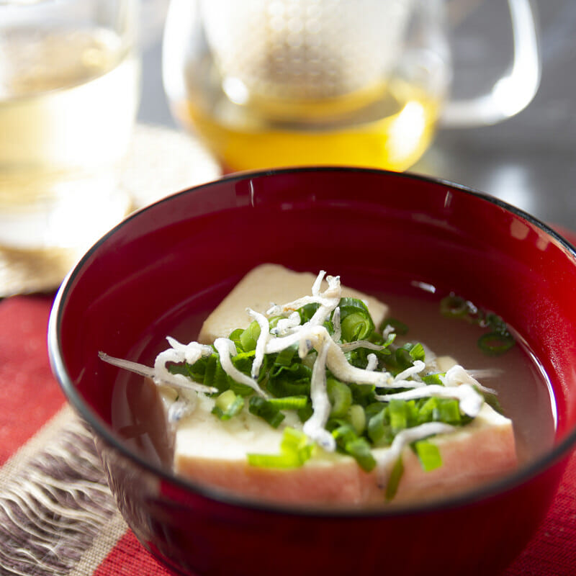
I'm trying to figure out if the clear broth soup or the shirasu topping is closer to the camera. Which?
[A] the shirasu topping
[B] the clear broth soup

[A]

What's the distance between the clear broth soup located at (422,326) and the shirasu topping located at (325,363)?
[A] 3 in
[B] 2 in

[B]

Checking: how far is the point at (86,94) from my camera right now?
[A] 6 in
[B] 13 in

[B]

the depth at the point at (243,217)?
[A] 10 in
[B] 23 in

[A]

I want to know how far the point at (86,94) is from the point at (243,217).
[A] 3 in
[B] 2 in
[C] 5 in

[A]

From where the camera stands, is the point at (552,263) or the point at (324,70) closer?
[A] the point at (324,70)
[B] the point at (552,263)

[B]

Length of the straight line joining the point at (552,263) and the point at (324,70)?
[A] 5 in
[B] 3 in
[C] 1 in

[A]

